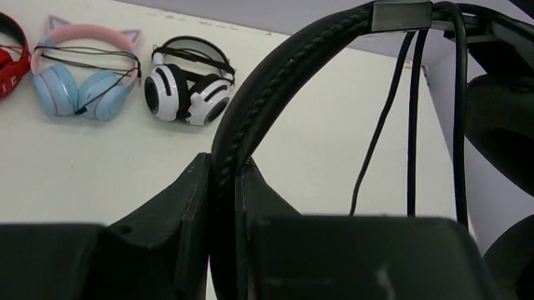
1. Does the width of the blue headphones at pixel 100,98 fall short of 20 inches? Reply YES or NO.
YES.
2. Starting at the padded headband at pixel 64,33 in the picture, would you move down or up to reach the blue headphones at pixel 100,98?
down
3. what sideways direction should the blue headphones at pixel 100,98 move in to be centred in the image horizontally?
right
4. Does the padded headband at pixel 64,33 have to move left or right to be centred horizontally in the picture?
right
